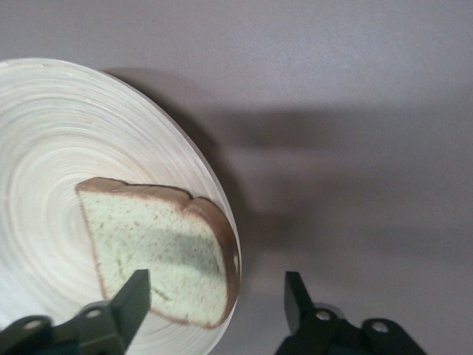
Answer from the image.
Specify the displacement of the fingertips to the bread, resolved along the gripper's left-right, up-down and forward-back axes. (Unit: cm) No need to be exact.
left by 4 cm, up by 1 cm and forward by 5 cm
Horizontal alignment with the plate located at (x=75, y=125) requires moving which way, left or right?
left
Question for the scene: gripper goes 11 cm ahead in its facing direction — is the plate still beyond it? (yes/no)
no
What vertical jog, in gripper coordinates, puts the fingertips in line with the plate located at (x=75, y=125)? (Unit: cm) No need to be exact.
up by 10 cm
